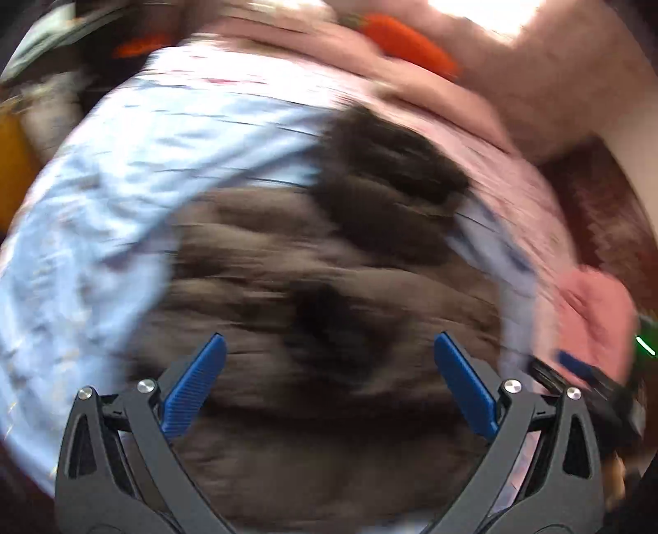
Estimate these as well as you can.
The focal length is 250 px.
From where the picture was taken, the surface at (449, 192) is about 44.8 cm away.
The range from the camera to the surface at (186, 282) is 25.9 cm.
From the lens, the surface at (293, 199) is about 36.6 cm away.
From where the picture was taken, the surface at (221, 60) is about 53.5 cm away.
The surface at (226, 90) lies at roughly 47.4 cm from the camera.
